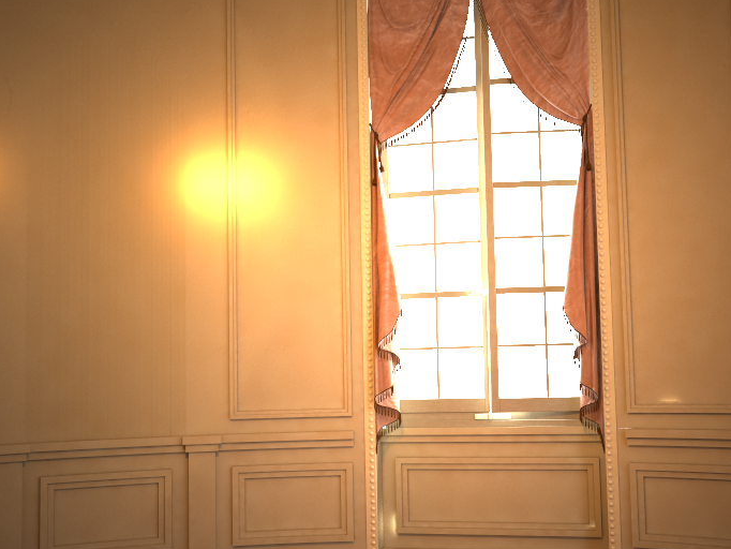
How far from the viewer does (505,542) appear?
5.46 metres

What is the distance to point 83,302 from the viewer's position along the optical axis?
533 cm

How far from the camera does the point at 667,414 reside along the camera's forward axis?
4924 millimetres

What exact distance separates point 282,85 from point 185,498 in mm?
2454

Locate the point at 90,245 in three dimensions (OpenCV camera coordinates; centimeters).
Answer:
(-152, -16, 538)

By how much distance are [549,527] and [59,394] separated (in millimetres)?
2825

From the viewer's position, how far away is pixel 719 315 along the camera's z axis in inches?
189

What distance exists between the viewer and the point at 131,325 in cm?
540

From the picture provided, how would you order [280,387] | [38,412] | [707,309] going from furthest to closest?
[280,387] > [38,412] > [707,309]

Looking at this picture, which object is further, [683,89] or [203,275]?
[203,275]

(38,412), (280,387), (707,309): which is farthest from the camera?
(280,387)

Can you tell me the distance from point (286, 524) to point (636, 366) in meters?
2.16

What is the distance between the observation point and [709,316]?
4.83m

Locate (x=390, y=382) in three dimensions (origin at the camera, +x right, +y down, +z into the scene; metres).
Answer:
(0.15, 0.62, 5.43)

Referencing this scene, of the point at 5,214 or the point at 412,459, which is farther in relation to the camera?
the point at 412,459

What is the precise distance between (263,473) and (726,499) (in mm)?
2521

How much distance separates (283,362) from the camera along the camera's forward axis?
218 inches

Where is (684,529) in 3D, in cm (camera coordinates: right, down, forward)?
(165, 132, 483)

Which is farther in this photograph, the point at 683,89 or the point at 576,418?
the point at 576,418

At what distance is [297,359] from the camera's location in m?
5.53

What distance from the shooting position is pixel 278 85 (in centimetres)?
570

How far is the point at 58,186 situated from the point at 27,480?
160cm

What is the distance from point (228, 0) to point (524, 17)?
174 centimetres
